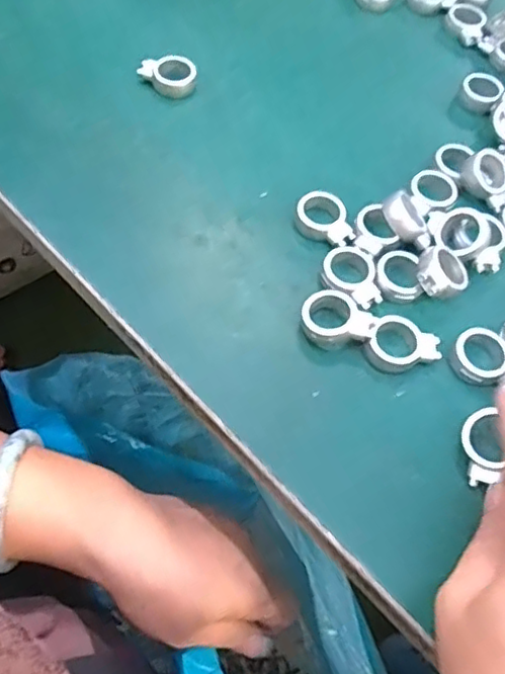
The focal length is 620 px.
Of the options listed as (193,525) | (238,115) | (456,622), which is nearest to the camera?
(456,622)

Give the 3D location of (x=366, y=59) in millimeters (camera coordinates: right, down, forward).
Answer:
(74, -180, 401)

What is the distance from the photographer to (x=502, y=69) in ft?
1.325

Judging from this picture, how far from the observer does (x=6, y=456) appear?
292 mm

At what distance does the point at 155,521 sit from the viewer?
1.025ft

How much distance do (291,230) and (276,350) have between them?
0.234 ft

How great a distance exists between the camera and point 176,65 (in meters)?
0.367

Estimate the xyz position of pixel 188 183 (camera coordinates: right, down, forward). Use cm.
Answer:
(-3.5, -8.3, 33.5)

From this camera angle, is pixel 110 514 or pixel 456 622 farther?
pixel 110 514

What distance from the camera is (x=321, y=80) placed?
1.258ft

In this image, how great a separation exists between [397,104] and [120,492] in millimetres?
277

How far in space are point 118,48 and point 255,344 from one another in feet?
0.728

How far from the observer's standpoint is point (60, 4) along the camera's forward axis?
39.9 centimetres

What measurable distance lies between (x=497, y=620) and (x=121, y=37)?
14.81 inches

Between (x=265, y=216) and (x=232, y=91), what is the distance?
0.097 metres

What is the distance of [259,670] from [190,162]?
0.665m

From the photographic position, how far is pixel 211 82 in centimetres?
37.4

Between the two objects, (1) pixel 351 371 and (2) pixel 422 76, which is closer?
(1) pixel 351 371

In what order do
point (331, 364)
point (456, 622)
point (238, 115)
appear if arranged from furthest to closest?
point (238, 115)
point (331, 364)
point (456, 622)

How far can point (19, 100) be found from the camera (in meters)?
0.346

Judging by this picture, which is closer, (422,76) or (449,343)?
(449,343)

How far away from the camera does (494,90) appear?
0.387 m

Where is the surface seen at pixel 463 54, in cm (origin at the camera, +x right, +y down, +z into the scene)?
(13.9, -18.8, 41.4)
